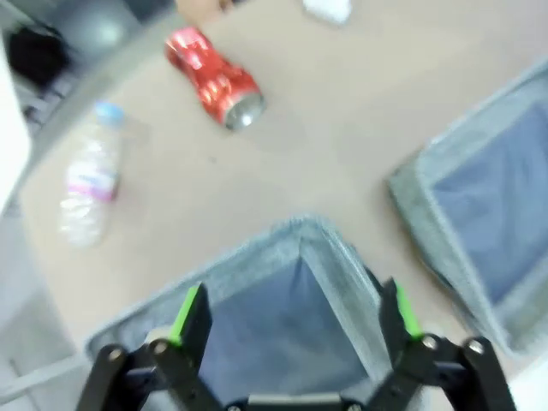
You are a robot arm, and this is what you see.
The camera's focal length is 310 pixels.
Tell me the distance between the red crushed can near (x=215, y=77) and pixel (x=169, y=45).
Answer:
7.3 cm
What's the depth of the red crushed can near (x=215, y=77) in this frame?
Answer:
Depth: 28.9 cm.
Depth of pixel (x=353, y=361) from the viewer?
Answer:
Estimated at 28.9 cm.
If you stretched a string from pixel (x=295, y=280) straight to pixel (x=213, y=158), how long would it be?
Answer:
About 15.5 cm, straight-line.
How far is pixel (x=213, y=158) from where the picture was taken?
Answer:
Roughly 32.8 cm.
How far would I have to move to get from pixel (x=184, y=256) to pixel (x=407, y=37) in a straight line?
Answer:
I get 36.1 cm.
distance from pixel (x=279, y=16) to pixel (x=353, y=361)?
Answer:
40.3 cm or so.
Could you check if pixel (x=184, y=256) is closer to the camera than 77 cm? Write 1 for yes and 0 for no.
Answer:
1
